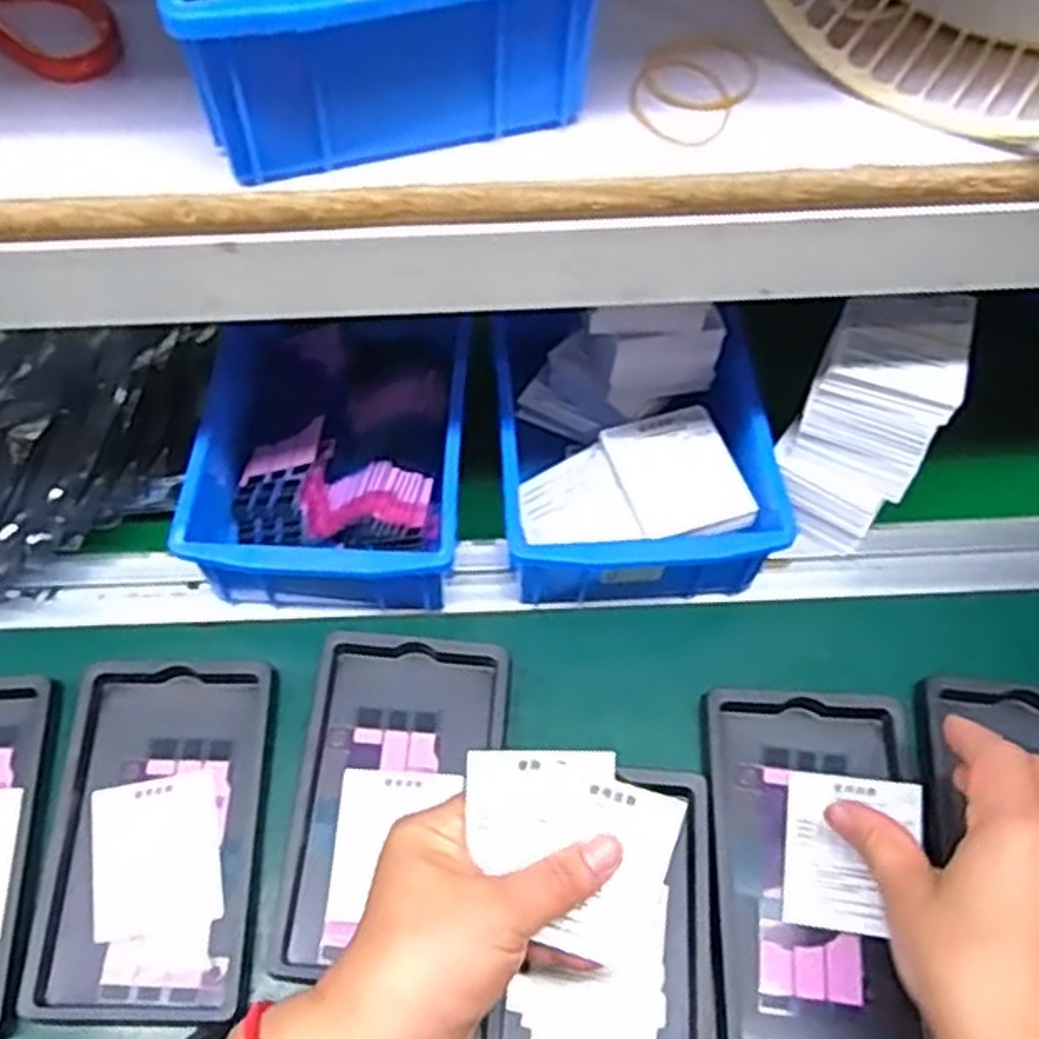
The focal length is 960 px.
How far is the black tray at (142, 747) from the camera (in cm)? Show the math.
Edges: (169, 664), (128, 1024)
Physical span ≈ 16.6 cm
Span in pixels = √((169 − 128)² + (1024 − 664)²) = 362 px
Depth = focal length × physical span / span in pixels = 960 × 16.6 / 362 = 44.0 cm
